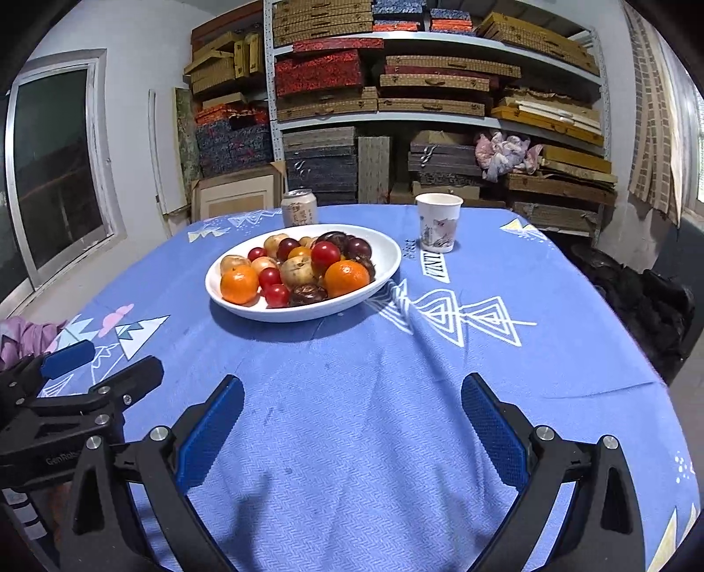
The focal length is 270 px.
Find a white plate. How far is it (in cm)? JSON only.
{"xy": [385, 251], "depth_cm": 36.9}
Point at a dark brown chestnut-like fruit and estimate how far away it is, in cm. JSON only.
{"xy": [306, 295], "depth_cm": 27.4}
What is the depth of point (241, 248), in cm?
40.0
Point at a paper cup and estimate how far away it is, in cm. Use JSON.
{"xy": [438, 209], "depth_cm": 37.1}
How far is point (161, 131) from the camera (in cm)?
104.8
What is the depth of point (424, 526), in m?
0.113
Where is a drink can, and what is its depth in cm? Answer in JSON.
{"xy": [299, 205], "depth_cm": 44.7}
